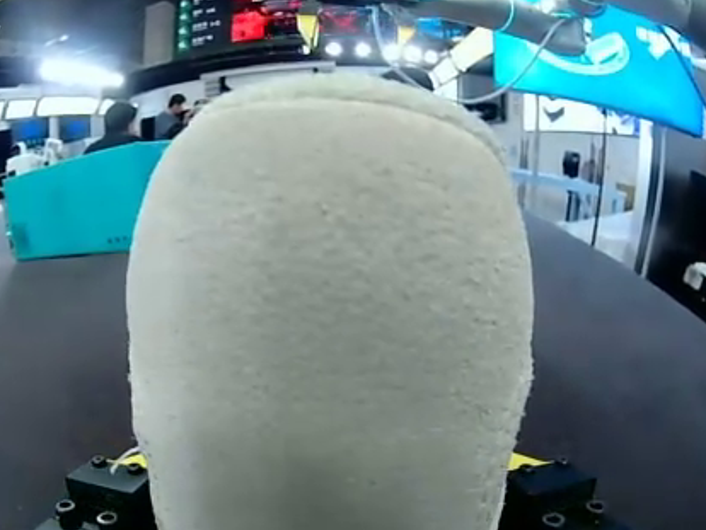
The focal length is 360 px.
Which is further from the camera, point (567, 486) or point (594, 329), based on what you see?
point (594, 329)

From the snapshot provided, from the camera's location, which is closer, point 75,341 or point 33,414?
point 33,414

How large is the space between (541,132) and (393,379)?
471.3 centimetres

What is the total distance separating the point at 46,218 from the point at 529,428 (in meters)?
0.596

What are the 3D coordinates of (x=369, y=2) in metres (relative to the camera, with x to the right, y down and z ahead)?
(0.025, -0.327, 0.360)

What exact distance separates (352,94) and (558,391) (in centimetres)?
19.2

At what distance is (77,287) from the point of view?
0.295 m

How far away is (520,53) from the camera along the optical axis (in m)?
1.269

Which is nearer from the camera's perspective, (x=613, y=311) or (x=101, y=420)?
(x=101, y=420)

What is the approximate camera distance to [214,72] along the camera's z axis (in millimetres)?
5290

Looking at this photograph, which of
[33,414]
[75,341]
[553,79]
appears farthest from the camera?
[553,79]

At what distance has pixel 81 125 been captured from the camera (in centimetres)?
442.6

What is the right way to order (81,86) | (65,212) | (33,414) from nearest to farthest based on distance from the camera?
(33,414), (65,212), (81,86)

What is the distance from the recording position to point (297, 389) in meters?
0.041

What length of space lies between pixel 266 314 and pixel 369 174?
0.068ft

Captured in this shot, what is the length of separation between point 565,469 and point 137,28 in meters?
7.177

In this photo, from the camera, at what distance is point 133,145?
1.179 feet

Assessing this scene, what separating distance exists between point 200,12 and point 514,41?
5829 mm

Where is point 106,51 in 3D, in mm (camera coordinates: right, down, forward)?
(-4059, -3833, 4293)

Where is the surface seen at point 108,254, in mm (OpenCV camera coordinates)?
(-319, -22, 395)

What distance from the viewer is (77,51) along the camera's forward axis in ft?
12.820

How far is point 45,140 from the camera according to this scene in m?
3.845

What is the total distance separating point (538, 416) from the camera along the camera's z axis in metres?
0.151
